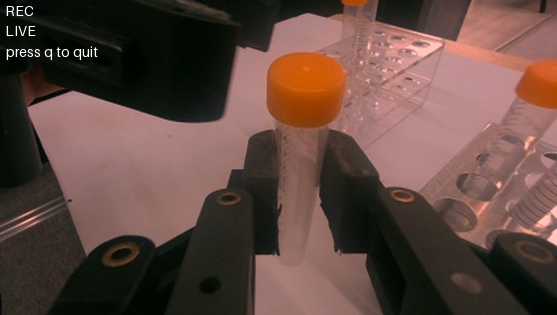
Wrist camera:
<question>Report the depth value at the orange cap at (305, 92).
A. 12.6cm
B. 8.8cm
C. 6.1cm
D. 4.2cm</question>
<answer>C. 6.1cm</answer>
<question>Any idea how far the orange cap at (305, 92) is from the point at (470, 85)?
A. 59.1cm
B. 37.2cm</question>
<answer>B. 37.2cm</answer>
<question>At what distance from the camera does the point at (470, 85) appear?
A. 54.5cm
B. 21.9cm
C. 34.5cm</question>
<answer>C. 34.5cm</answer>
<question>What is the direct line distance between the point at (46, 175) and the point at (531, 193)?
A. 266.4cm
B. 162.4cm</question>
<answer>B. 162.4cm</answer>
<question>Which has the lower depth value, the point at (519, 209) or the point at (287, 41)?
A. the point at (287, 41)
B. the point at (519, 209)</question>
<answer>B. the point at (519, 209)</answer>
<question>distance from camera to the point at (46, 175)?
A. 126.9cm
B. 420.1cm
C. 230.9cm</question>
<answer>A. 126.9cm</answer>
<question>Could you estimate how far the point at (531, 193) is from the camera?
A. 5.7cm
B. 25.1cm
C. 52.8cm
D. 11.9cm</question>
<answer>D. 11.9cm</answer>
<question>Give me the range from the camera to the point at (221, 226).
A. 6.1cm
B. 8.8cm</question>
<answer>A. 6.1cm</answer>
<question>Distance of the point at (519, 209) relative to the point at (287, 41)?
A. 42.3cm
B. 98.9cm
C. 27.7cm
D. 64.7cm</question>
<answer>A. 42.3cm</answer>
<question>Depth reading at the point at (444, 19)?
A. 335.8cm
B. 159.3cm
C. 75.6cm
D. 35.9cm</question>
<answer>B. 159.3cm</answer>
